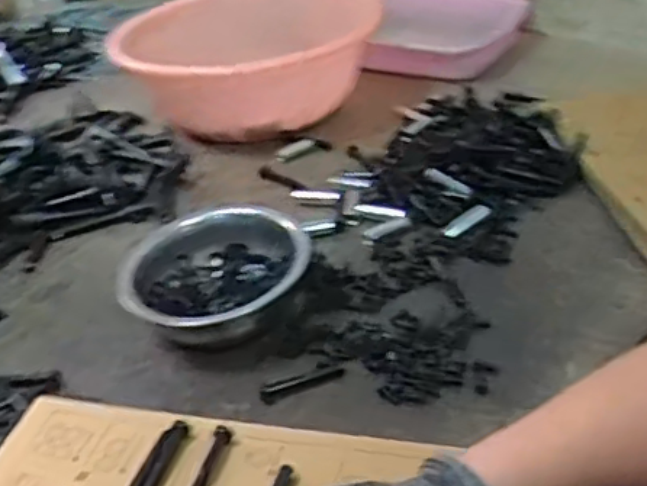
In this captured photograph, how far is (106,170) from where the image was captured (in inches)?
41.17

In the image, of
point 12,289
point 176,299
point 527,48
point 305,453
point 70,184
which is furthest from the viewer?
point 527,48

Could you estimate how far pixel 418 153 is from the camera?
3.306 ft

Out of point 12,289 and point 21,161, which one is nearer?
point 12,289

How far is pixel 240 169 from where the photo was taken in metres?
1.08

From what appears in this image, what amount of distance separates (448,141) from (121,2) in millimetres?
1098

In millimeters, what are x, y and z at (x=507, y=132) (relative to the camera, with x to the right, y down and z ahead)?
(220, -132, 981)

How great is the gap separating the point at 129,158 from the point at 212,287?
0.33 meters

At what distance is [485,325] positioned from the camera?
75.3cm

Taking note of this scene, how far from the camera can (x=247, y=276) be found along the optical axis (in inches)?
33.16

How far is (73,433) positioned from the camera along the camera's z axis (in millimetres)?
644

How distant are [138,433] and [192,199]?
1.408 feet

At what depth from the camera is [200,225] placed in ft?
2.71

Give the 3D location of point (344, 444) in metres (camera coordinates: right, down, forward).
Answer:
(0.016, 0.149, 0.603)

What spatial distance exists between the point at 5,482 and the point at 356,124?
71.9 centimetres

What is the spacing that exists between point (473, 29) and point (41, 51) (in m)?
0.80

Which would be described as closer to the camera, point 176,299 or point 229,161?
point 176,299

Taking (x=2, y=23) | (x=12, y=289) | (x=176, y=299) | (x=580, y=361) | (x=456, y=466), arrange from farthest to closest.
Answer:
(x=2, y=23)
(x=12, y=289)
(x=176, y=299)
(x=580, y=361)
(x=456, y=466)

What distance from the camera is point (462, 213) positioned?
889 mm

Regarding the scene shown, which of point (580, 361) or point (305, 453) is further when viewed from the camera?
point (580, 361)

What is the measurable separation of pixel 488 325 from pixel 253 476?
27.8 centimetres

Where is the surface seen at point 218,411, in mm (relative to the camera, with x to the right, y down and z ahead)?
(-89, 143, 689)

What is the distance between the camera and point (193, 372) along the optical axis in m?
0.73
